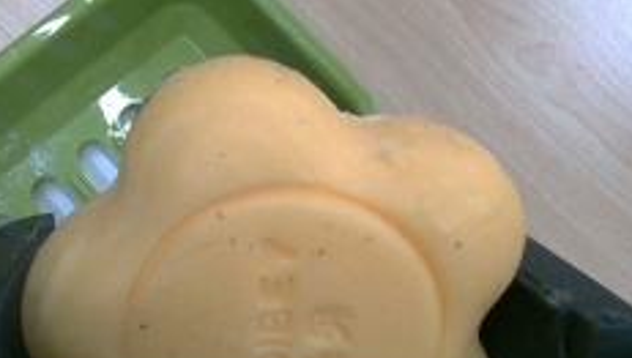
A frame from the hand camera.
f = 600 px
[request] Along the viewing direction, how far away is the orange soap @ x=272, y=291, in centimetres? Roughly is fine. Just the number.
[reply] 6
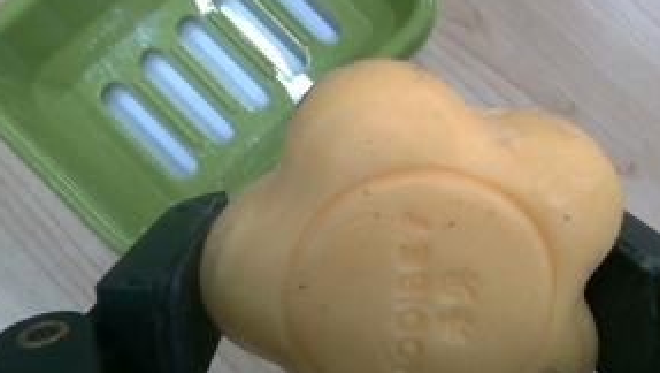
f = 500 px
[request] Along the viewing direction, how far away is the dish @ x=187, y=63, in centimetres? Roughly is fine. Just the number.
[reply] 18
